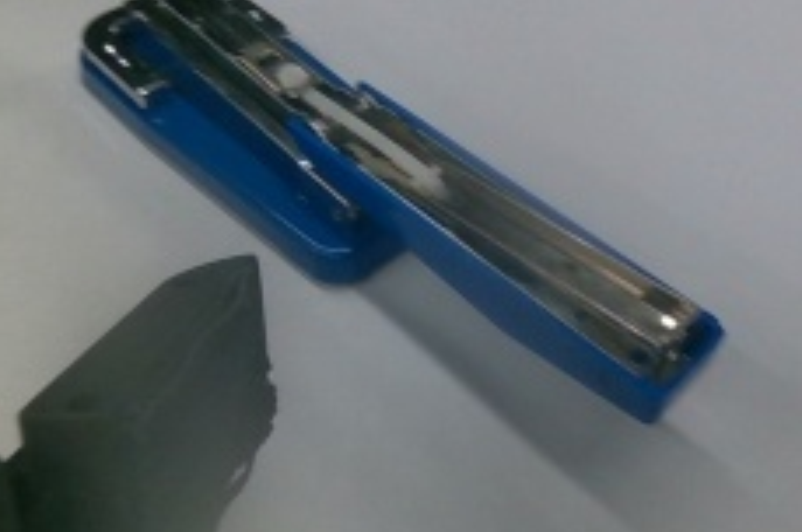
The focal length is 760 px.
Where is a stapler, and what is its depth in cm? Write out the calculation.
Pixel: (393, 190)
Edge pixels: (317, 278), (425, 122)
Apparent size = √((425 − 317)² + (278 − 122)²) = 190 px
True size ≈ 4.8 cm
Distance from the camera = focal length × true size / apparent size = 760 × 4.8 / 190 = 19.2 cm
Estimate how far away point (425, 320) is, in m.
0.191
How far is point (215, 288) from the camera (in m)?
0.087
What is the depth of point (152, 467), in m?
0.067
